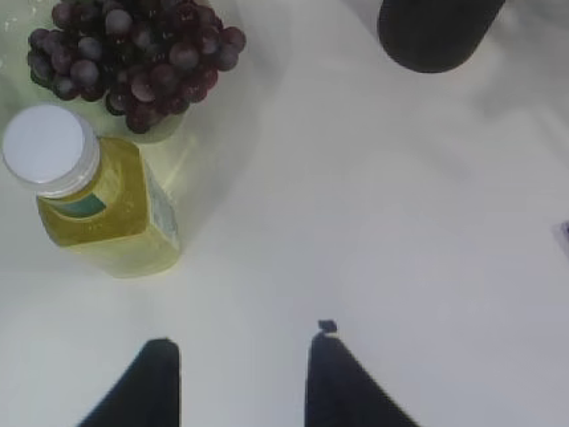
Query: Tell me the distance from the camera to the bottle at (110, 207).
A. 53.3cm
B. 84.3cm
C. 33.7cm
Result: C. 33.7cm
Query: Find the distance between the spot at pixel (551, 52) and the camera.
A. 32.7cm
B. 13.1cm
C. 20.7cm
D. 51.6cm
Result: D. 51.6cm
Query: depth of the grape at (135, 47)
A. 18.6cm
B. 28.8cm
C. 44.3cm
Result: C. 44.3cm
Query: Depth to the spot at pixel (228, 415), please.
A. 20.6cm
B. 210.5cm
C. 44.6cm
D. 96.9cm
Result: C. 44.6cm
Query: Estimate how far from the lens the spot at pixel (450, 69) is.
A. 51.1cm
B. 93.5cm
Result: A. 51.1cm
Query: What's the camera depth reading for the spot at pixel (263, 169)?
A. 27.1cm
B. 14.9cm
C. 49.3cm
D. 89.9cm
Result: C. 49.3cm
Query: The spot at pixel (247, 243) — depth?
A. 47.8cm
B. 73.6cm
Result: A. 47.8cm
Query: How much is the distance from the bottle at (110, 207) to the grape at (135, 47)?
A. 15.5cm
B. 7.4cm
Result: A. 15.5cm
